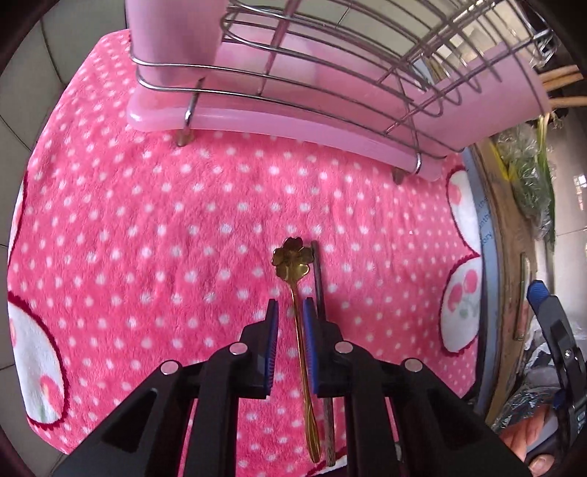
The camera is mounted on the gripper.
When you look at this photo, can you tell me which of the two, pixel 481,226 or pixel 265,430, is positioned farther away from the camera that took it?
=> Pixel 481,226
Give the depth of the rack at 278,125 relative to the camera.
=> 4.9 inches
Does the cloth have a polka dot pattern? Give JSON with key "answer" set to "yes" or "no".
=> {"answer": "yes"}
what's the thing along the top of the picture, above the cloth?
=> metal wire rack with pink plastic parts
How long would a straight line from pixel 464,310 to pixel 400,388 be?
=> 8.9 inches
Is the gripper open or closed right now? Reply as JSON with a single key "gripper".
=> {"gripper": "open"}
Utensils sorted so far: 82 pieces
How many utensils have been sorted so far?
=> 82 pieces have been sorted so far.
Of the two, pixel 400,388 and pixel 464,310, which is closest to the camera?
=> Pixel 400,388
